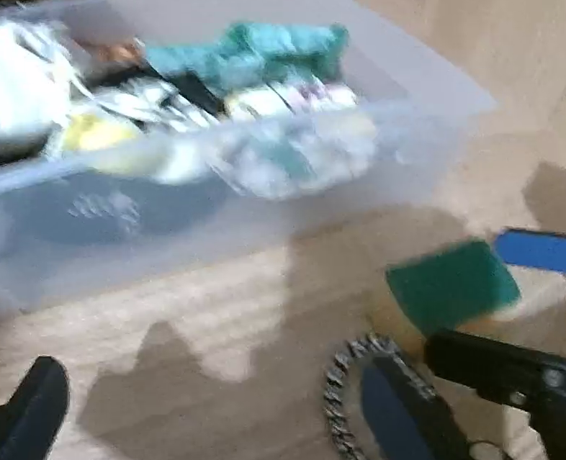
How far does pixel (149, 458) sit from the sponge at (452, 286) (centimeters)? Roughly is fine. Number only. 13
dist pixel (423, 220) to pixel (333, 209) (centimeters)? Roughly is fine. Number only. 6
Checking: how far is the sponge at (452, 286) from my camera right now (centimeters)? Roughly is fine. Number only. 17
